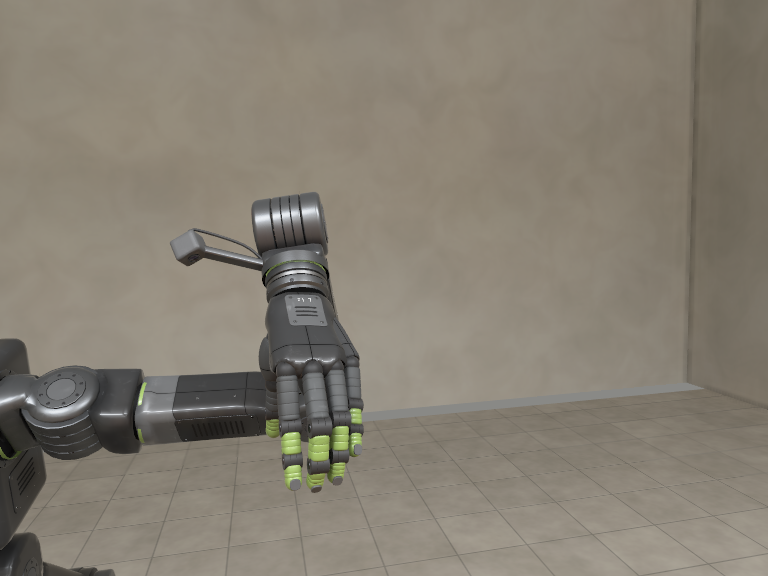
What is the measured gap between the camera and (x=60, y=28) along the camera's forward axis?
11.309ft

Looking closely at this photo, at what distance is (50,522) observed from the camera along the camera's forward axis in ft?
8.458

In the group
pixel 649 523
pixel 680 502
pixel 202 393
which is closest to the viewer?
pixel 202 393

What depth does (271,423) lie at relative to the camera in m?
0.539

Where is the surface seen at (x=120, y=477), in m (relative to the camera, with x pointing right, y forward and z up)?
(-1.437, 3.053, -1.033)

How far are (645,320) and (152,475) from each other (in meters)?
3.760

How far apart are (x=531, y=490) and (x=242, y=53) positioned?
3.178 meters

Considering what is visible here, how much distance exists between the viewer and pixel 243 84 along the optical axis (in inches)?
145.88

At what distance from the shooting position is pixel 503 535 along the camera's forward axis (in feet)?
7.783

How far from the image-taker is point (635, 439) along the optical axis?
11.226 feet

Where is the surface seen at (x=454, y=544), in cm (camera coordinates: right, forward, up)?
(29.1, 231.3, -106.0)

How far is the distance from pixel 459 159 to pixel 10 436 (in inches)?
144.82

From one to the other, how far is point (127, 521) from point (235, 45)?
2890mm

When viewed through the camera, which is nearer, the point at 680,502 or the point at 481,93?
the point at 680,502

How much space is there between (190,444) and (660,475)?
2.725 m

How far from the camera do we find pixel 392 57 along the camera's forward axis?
390.3 centimetres

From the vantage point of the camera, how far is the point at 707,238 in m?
4.375

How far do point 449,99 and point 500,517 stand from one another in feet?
9.239

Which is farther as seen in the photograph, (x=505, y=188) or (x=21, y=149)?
(x=505, y=188)

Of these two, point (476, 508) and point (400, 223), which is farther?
point (400, 223)

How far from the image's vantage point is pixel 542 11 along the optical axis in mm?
4112

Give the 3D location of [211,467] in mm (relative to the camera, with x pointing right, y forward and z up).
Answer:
(-973, 3157, -1012)

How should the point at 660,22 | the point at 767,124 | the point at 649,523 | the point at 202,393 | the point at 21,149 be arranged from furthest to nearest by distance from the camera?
the point at 660,22 → the point at 767,124 → the point at 21,149 → the point at 649,523 → the point at 202,393
